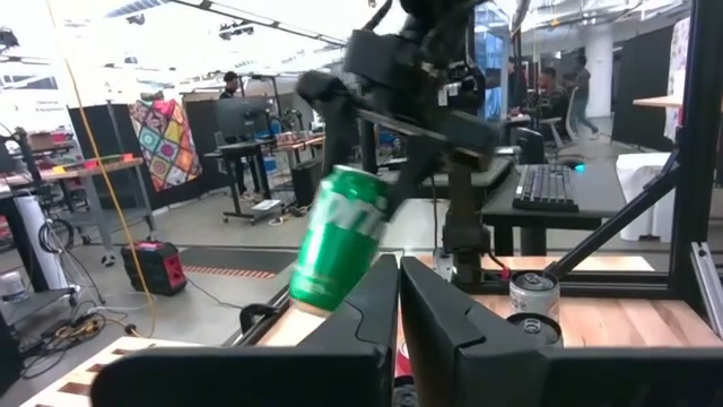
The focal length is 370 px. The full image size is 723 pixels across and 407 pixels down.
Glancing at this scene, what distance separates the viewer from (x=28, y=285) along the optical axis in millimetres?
2903

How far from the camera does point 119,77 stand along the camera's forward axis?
4.931 m

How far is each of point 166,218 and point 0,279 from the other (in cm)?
229.6

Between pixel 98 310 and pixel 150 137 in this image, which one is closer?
pixel 98 310

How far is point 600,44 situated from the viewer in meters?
4.320

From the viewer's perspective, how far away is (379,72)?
0.265 meters

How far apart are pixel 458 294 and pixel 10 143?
12.609 feet

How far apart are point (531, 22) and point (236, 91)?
3.857m

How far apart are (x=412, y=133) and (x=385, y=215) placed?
0.074 m

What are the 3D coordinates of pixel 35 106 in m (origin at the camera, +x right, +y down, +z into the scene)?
(-4.059, -1.233, 4.468)

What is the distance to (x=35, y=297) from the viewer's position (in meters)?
2.739

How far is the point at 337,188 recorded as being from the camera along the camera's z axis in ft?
0.981

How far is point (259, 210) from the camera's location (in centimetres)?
450.2

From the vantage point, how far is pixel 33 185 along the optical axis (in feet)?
8.820

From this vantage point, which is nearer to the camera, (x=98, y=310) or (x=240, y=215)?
(x=98, y=310)

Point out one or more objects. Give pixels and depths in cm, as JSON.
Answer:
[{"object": "green can", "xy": [338, 236], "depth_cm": 28.8}]

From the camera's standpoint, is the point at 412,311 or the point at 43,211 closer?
the point at 412,311

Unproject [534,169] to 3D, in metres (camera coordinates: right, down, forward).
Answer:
(0.600, -0.133, 1.285)
